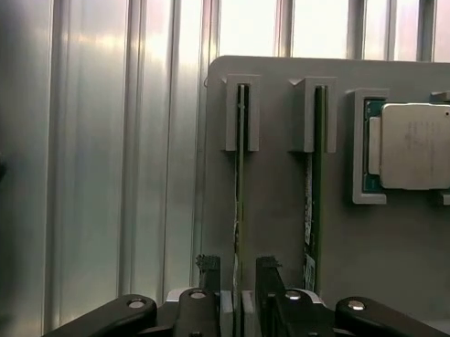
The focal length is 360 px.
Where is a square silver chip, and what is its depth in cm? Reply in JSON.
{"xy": [416, 146], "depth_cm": 17.8}
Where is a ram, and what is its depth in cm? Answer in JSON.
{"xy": [240, 196], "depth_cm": 17.0}
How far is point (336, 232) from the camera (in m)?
0.19
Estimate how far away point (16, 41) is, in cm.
18.9
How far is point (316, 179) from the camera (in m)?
0.17
